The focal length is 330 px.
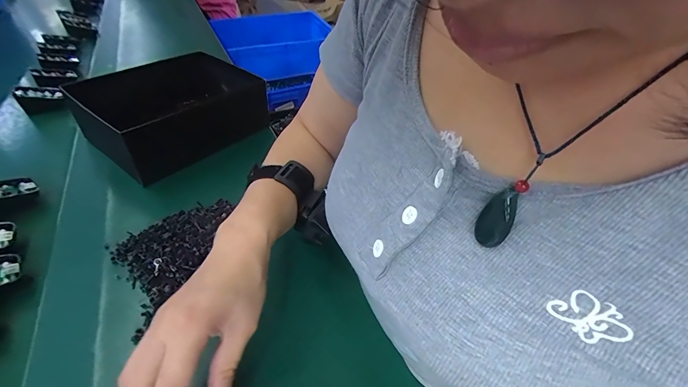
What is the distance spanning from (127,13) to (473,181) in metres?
1.180

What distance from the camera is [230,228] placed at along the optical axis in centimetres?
27.1

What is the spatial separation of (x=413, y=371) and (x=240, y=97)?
0.443m

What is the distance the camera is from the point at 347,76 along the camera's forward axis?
289mm

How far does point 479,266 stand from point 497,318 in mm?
26

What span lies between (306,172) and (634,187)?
0.879 ft

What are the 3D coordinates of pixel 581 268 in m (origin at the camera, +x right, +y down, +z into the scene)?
(0.102, 0.032, 0.142)

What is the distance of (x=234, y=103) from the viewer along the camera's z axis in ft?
1.679

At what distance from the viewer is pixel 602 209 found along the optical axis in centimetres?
12.9

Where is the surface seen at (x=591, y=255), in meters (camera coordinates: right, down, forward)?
(0.104, 0.026, 0.137)

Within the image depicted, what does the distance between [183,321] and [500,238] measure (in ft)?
0.632

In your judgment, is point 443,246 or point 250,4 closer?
point 443,246

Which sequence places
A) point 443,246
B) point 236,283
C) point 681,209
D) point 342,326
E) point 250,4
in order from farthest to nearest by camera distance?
point 250,4 → point 342,326 → point 236,283 → point 443,246 → point 681,209

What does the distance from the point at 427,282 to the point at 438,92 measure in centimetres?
11.2

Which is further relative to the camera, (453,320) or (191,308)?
(191,308)

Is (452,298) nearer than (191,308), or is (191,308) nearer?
(452,298)

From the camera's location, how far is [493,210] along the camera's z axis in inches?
6.47

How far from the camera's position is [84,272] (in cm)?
41.0

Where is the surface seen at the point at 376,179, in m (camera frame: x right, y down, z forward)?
(0.023, -0.010, 0.230)

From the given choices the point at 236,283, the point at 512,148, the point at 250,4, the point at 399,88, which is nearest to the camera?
the point at 512,148

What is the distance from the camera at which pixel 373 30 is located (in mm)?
244

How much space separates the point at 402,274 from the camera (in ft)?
0.659

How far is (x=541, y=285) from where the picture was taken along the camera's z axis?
0.154 m
